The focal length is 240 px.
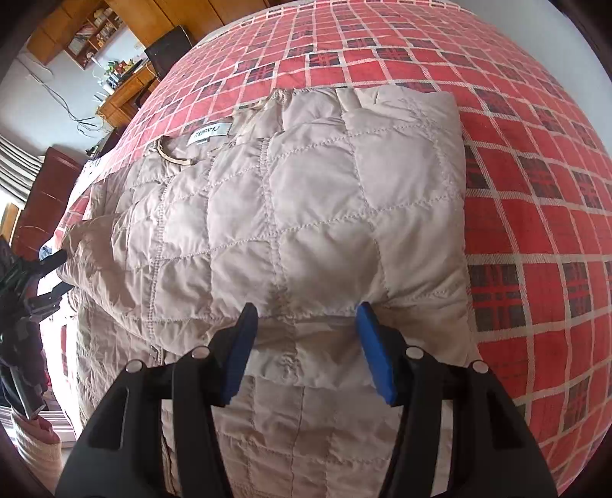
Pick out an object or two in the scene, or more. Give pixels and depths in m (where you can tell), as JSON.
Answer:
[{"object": "jacket", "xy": [306, 215], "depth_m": 0.136}, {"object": "bed", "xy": [536, 192]}]

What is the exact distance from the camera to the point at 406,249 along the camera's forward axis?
0.12 m

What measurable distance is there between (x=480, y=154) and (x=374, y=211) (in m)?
0.12

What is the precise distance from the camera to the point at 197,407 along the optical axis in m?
0.05

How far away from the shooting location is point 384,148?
0.404 feet

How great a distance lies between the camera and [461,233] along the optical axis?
4.27 inches

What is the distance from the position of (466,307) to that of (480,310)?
0.067ft

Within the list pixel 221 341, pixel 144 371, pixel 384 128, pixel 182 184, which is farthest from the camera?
pixel 182 184

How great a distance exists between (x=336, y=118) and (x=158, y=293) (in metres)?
0.19

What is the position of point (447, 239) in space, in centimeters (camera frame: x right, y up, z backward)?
(7.6, 0.7, -10.8)

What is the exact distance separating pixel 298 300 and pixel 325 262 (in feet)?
0.09

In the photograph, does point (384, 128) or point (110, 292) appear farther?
point (110, 292)

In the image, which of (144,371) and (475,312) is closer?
(144,371)

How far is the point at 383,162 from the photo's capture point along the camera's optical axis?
0.12m

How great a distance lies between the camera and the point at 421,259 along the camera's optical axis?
0.11 metres

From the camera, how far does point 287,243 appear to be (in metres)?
0.14

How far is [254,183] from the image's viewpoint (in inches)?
5.82

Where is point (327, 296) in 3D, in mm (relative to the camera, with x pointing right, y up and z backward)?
(12, -24, -125)
